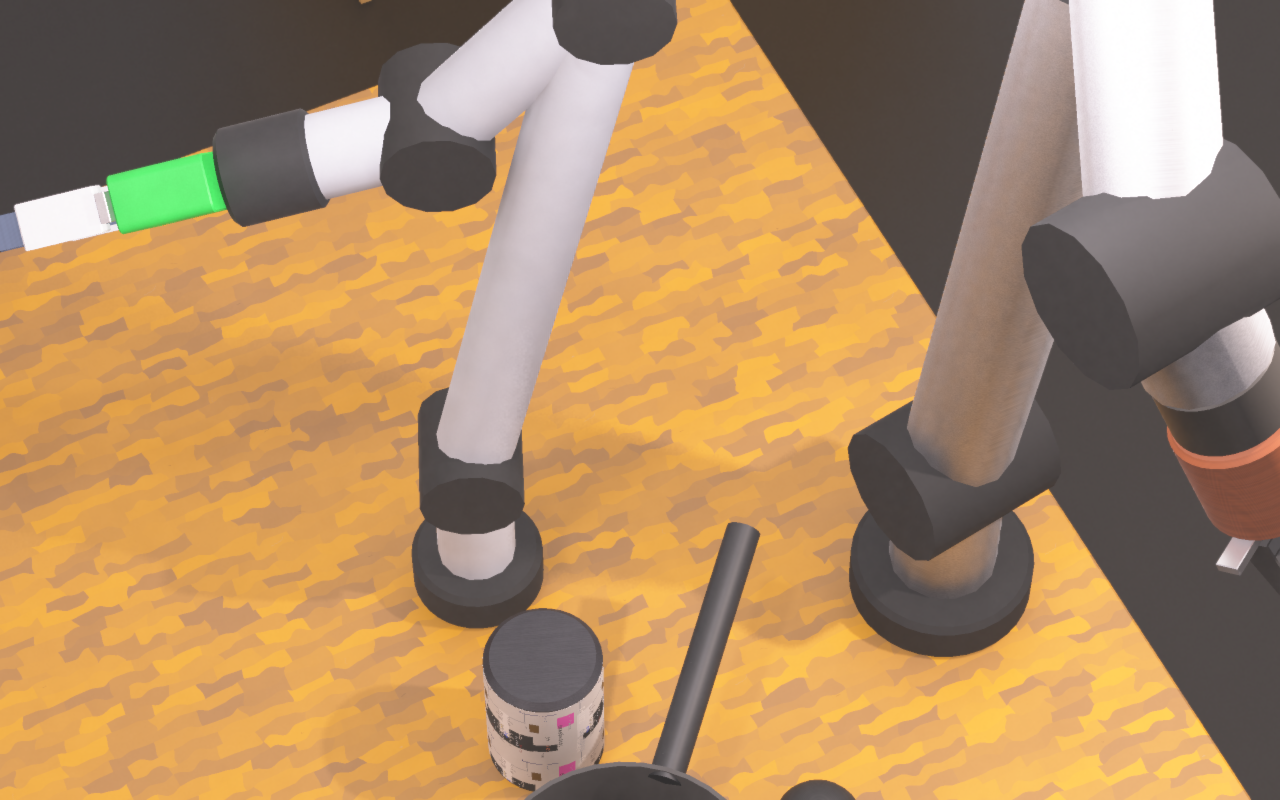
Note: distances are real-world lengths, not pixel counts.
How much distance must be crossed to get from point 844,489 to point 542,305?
391 mm

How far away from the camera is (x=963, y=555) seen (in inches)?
93.66

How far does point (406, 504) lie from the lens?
8.215ft

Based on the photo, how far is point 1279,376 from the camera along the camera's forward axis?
73.07 inches

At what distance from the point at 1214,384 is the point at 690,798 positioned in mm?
581

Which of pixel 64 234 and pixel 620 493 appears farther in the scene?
pixel 620 493

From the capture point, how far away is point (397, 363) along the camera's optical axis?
8.429 ft

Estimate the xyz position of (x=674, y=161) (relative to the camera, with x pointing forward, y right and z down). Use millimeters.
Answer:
(2668, 24, -169)

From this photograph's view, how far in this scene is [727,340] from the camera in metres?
2.580

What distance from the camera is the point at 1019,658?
2435mm

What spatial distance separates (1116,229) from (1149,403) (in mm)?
1755

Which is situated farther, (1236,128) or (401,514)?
(1236,128)

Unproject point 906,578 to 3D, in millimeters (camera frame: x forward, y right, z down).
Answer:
(2420, 171, 115)

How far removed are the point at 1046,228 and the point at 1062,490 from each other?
168.1 centimetres

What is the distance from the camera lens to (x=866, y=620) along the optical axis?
8.019 feet

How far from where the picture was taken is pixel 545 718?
2.298m

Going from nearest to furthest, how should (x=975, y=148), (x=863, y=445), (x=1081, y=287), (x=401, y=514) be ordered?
(x=1081, y=287), (x=863, y=445), (x=401, y=514), (x=975, y=148)

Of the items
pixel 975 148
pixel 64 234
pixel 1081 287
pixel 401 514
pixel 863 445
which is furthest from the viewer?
pixel 975 148

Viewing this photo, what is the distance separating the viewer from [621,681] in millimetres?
2426

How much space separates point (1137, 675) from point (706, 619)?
30.2 centimetres

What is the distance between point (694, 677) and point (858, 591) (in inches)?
6.89

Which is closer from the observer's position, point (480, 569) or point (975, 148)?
point (480, 569)

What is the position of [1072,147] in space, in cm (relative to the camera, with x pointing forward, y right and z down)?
(196.9, 22.6, -13.2)
